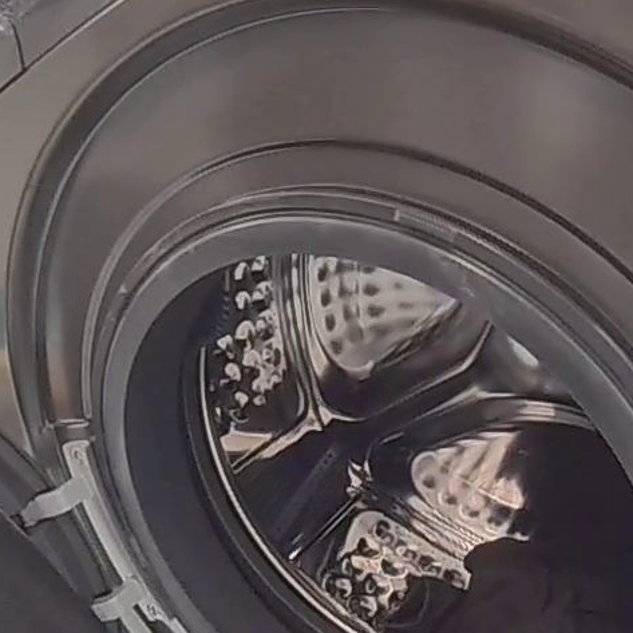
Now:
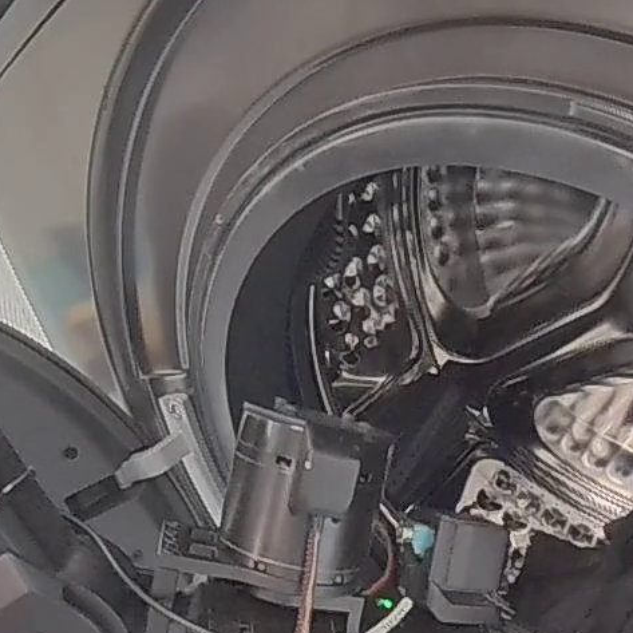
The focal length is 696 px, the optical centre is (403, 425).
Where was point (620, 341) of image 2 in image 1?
[488, 401]
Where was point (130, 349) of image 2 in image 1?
[39, 401]
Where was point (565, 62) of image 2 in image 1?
[394, 179]
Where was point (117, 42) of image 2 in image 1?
[42, 134]
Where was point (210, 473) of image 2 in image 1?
[108, 515]
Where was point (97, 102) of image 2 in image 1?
[21, 182]
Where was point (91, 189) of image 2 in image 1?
[11, 256]
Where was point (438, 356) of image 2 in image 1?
[322, 414]
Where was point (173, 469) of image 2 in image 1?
[74, 509]
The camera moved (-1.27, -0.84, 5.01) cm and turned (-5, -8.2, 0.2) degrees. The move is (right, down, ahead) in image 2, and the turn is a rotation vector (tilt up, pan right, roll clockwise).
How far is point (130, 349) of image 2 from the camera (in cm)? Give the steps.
In image 1: (39, 401)
Lens distortion: too large to triangulate
Depth by eye ≈ 35.4 cm
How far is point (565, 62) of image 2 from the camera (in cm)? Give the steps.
In image 1: (394, 179)
Lens distortion: too large to triangulate
Depth by eye ≈ 15.8 cm
